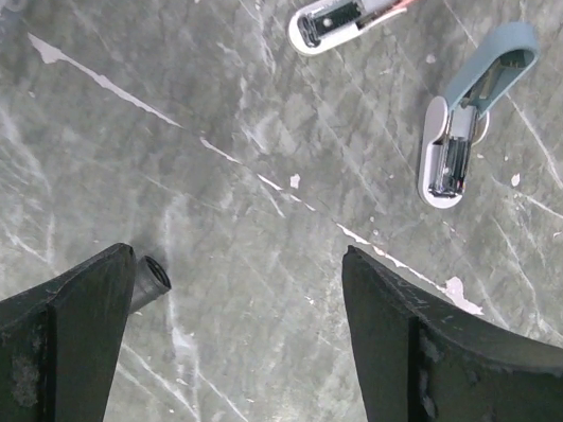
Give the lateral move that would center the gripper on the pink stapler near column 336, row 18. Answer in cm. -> Close to 5.1 centimeters to the right.
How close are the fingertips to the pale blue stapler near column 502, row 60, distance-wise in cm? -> About 17.2 centimeters from the pale blue stapler near column 502, row 60.
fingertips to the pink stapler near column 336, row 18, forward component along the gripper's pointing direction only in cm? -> Close to 16.6 centimeters.
